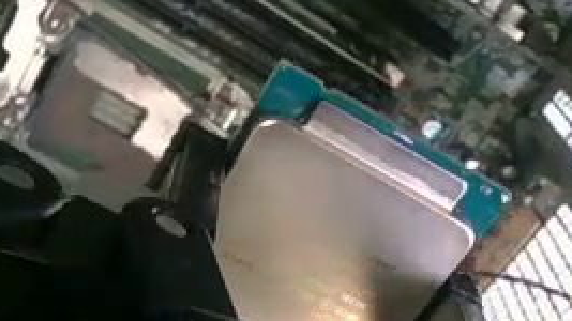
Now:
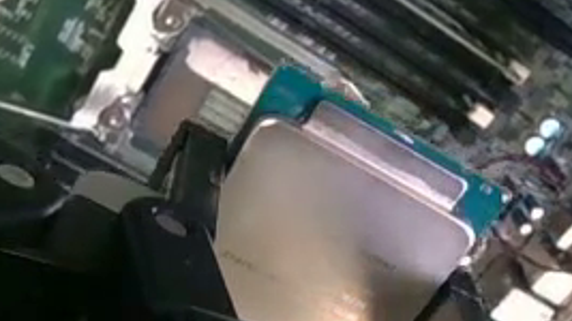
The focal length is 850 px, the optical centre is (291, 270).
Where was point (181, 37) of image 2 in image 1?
[68, 40]
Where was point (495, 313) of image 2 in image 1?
hidden
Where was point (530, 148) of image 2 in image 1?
hidden
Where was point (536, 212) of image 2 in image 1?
hidden
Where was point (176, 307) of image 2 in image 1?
on the gripper
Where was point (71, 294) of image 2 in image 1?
on the gripper
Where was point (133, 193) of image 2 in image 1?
on the gripper
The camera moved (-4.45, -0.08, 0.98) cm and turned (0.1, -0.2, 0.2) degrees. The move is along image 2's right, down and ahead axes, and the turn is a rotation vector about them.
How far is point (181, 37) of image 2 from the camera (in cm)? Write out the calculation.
In image 1: (68, 40)
Lens distortion: small
With the camera's turn undone = (68, 40) rotated by (-0.1, 0.2, -0.2) degrees = (70, 43)
Disparity in x = 70 − 181 = -111 px
Pixels from centre = 70 − 291 = -221 px
Depth = (focal length × move right − pixels from centre × move ahead) / disparity = (850 × (-4.45) − (-221) × 0.98) / (-111) = (-3782.5 − (-216.58)) / (-111) = -3565.92 / (-111) = 32.1 cm
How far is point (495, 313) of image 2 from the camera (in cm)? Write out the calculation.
In image 1: hidden, so can't triangulate
Depth by eye ≈ 35.8 cm
